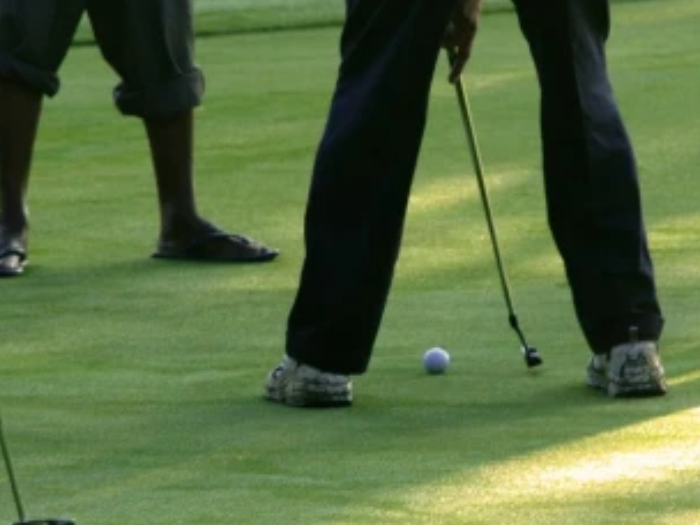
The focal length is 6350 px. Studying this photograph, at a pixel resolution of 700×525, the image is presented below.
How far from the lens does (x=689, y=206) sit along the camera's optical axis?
615 inches

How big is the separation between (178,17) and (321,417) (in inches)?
166

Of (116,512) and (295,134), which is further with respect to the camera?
(295,134)

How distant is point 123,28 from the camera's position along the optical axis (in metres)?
15.0

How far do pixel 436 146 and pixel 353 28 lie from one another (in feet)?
22.6

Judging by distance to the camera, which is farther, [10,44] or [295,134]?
[295,134]

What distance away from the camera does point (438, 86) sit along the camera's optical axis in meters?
20.1

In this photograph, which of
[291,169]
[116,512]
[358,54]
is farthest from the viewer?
[291,169]

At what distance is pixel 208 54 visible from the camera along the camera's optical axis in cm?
2396

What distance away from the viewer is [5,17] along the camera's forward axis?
14.8 metres

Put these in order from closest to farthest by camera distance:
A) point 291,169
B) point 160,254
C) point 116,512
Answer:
1. point 116,512
2. point 160,254
3. point 291,169

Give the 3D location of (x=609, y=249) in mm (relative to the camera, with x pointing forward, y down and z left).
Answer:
(10994, -22, -448)

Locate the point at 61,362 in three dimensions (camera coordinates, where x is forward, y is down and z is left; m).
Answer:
(12.10, 0.19, 0.55)

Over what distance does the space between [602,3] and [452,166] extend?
611 centimetres

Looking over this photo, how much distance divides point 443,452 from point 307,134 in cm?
878

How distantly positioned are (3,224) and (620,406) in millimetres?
4072

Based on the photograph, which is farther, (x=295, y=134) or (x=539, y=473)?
(x=295, y=134)

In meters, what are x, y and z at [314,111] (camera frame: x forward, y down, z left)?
(19.81, -0.47, 0.11)

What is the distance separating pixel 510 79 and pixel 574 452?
436 inches

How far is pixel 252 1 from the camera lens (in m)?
29.2

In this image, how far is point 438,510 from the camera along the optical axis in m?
9.14

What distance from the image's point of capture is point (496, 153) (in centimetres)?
1772

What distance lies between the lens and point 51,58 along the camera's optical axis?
48.8 ft
